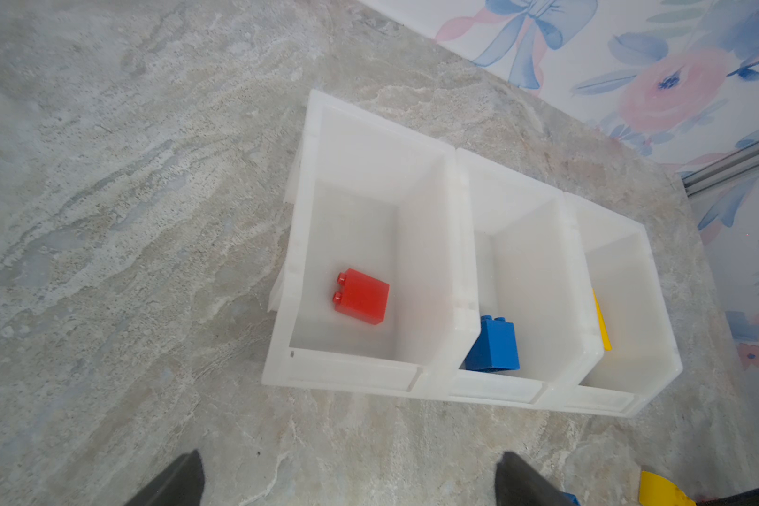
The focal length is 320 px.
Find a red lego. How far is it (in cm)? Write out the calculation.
Pixel: (361, 298)
Edge pixels: (338, 288), (386, 306)
Apparent span = √((386 - 338)² + (306 - 288)²) = 51 px
Actual span ≈ 4.2 cm
Distance from the camera = focal length × actual span / apparent span = 320 × 4.2 / 51 = 26.4 cm
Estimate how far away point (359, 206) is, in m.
0.298
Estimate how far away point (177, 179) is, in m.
0.245
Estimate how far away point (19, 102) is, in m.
0.220
